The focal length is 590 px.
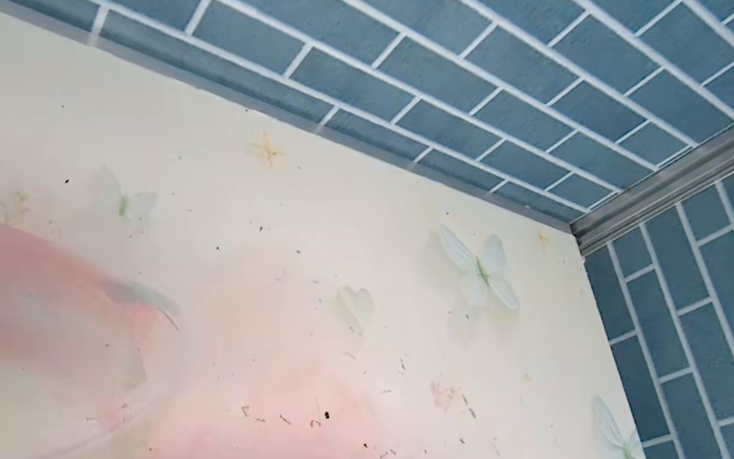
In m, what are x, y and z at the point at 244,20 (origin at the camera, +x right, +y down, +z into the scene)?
(-0.099, -0.145, 0.488)

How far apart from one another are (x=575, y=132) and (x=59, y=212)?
542 millimetres

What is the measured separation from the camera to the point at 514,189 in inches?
30.21

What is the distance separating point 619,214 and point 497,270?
0.855ft

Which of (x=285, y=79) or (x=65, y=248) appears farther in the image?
(x=285, y=79)

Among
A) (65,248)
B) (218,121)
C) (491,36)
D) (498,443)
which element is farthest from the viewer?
(491,36)

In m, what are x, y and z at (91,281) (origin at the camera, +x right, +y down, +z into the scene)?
(-0.164, 0.027, 0.329)

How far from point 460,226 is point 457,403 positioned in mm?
191

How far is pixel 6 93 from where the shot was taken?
0.356 m

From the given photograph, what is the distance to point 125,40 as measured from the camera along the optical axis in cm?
47.1

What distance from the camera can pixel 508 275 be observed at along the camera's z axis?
65.6 centimetres

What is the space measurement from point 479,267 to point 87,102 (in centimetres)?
39.4

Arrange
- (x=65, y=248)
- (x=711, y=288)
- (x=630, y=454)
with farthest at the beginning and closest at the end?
(x=711, y=288) > (x=630, y=454) > (x=65, y=248)

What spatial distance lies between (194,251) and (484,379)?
0.956ft

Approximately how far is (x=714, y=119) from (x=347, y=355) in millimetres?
512

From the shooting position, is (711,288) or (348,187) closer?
(348,187)

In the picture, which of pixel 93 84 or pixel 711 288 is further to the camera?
pixel 711 288

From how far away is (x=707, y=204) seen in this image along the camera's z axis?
0.784 meters

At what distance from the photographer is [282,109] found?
22.39 inches

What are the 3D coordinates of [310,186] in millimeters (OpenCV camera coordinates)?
(-50, -30, 508)

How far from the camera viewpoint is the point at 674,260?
791 millimetres

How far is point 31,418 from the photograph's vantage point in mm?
265

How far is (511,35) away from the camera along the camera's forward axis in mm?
569
